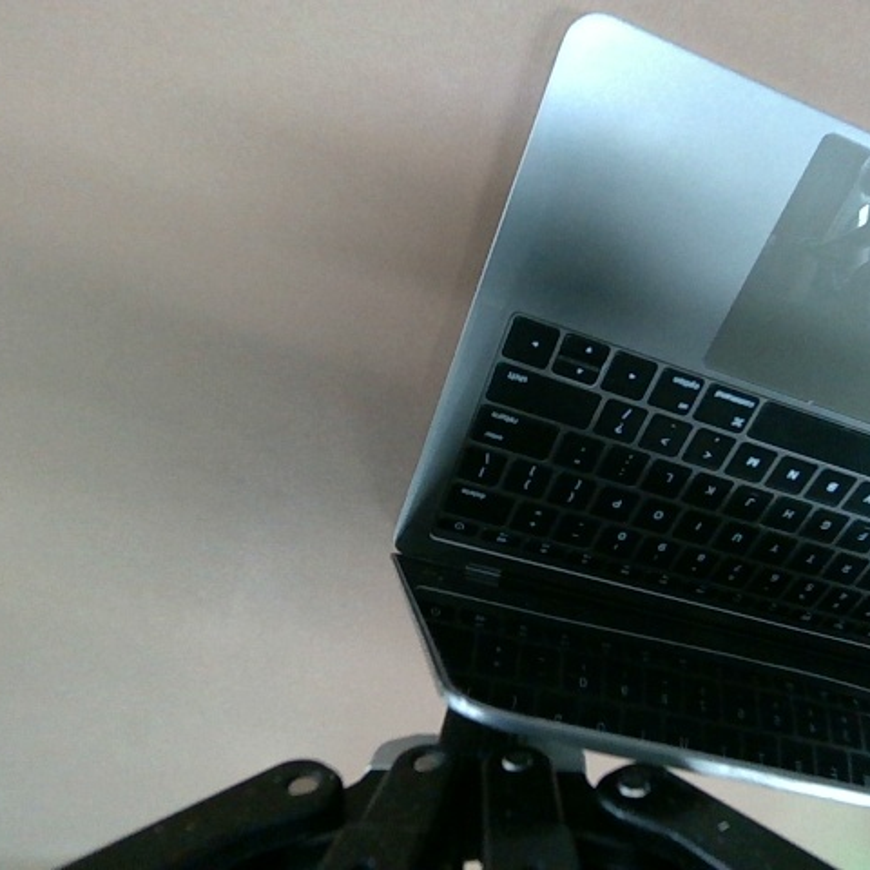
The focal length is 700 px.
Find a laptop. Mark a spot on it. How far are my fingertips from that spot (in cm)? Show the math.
Where the fingertips would meet: at (488, 708), depth ≈ 16.4 cm
Laptop: at (763, 463), depth ≈ 27.8 cm
Ahead = object depth − fingertip depth = 27.8 − 16.4 = 11.4 cm
Right of the fingertips ≈ 10.2 cm
Down from the fingertips ≈ -5.4 cm
Distance = √(ahead² + right² + down²) = √(11.4² + 10.2² + (-5.4)²) = 16.2 cm
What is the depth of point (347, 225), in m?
0.23
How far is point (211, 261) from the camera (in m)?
0.23
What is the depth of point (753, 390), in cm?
26.0
